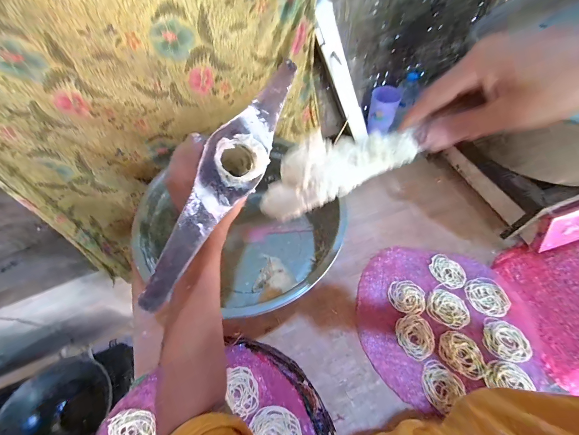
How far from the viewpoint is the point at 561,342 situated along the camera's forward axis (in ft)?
1.652

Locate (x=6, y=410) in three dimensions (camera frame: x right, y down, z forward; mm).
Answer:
(-800, 544, 730)

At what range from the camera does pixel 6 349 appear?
1.010 m

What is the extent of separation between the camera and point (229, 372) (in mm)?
441

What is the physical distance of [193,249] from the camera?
0.238m

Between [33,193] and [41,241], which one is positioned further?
[41,241]

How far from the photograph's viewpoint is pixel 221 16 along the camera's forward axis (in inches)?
17.99

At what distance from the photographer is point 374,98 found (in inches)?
32.60

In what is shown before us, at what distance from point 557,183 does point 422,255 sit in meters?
0.302

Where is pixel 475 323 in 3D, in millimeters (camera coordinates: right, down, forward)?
(385, 219, 532)

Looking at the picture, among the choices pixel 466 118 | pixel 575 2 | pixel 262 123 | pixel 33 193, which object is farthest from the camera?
pixel 33 193

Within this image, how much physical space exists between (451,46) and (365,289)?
2.815ft

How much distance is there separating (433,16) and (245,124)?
815mm

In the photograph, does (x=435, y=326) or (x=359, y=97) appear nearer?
(x=435, y=326)

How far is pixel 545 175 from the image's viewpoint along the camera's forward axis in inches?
21.54

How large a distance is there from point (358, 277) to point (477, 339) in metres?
0.254

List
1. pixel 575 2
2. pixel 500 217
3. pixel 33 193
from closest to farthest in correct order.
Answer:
pixel 575 2, pixel 33 193, pixel 500 217

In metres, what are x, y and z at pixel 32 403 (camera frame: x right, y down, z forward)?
(-0.769, 0.558, 0.774)

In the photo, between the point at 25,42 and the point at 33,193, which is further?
the point at 33,193

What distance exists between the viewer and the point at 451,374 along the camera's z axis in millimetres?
486

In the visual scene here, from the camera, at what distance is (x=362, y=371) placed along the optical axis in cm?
49.9

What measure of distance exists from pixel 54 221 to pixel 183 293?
0.552m

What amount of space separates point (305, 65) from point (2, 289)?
114.2 centimetres
